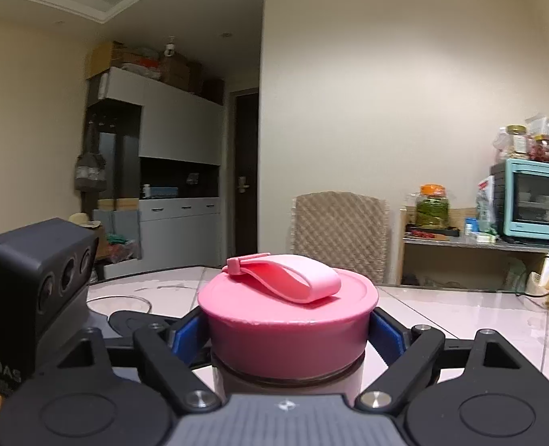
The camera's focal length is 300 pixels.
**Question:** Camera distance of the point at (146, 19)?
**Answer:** 1.788 meters

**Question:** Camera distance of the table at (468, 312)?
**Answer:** 0.426 meters

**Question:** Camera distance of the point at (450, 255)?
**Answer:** 1.114 meters

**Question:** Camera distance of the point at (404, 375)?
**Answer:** 0.063 meters

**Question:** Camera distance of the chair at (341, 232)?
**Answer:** 1.257 meters

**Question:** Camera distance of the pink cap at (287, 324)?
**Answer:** 0.106 meters

